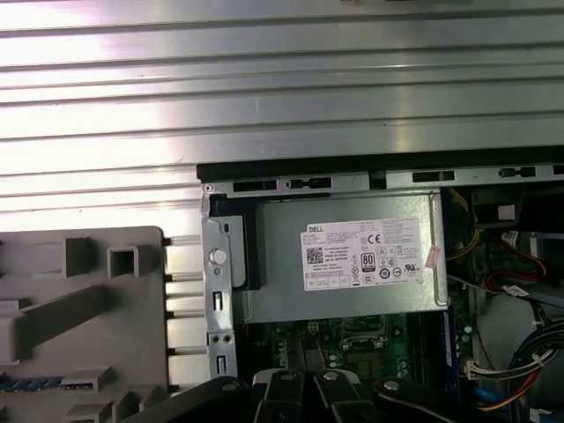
- 3D dist the point at (122, 181) to the point at (164, 300) (m): 0.138
- sensor-to-point at (164, 300) distance (m): 0.373
- dist the point at (284, 273) to the point at (547, 39) (m): 0.424
- spatial distance the point at (268, 356) to the point at (58, 363) (m): 0.223
- range to the point at (547, 39) (m): 0.397
- depth gap the point at (268, 356) vs the point at (284, 273) (m): 0.135
- the point at (122, 181) camera range (m): 0.380
